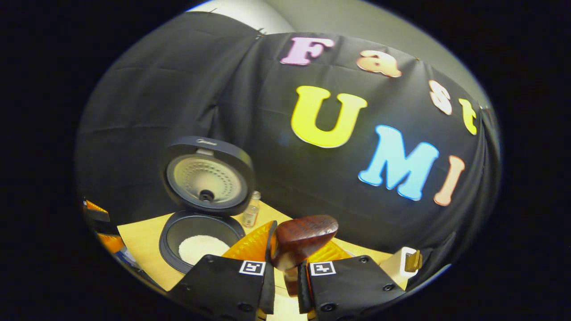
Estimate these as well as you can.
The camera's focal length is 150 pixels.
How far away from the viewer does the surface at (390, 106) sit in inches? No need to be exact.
Around 19 in
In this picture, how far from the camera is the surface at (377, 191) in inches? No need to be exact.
Around 21 in
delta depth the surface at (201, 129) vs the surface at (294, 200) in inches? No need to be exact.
Around 8 in
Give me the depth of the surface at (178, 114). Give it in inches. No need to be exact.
Around 28 in
